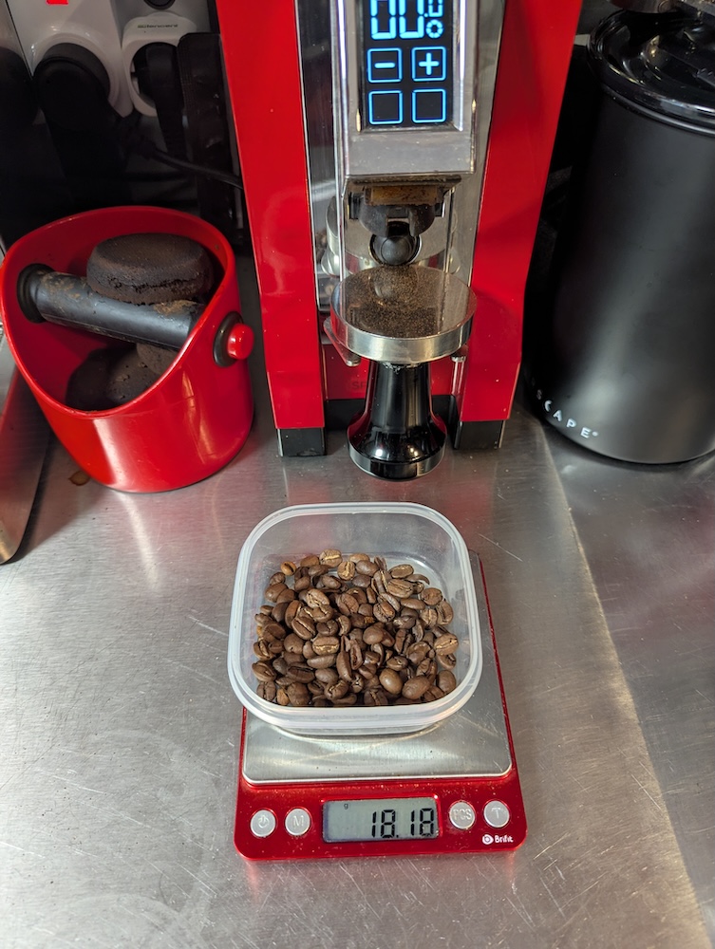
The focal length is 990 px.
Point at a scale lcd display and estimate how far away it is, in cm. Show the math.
Pixel: (380, 819)
Endpoints: (323, 822), (436, 817)
Size in pixels = √((436 − 323)² + (822 − 817)²) = 113 px
Physical size ≈ 4.1 cm
Distance from the camera = focal length × physical size ÷ size in pixels = 990 × 4.1 ÷ 113 = 35.9 cm
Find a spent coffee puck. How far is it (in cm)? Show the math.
Pixel: (150, 269)
Endpoints: (87, 268), (212, 269)
Size in pixels = √((212 − 87)² + (269 − 268)²) = 125 px
Physical size ≈ 5.3 cm
Distance from the camera = focal length × physical size ÷ size in pixels = 990 × 5.3 ÷ 125 = 42.0 cm
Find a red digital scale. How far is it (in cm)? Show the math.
Pixel: (385, 784)
Endpoints: (237, 815), (514, 755)
Size in pixels = √((514 − 237)² + (815 − 755)²) = 283 px
Physical size ≈ 10.4 cm
Distance from the camera = focal length × physical size ÷ size in pixels = 990 × 10.4 ÷ 283 = 36.4 cm
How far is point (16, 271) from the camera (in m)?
0.43
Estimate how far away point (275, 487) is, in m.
0.46
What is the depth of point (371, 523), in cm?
44.1
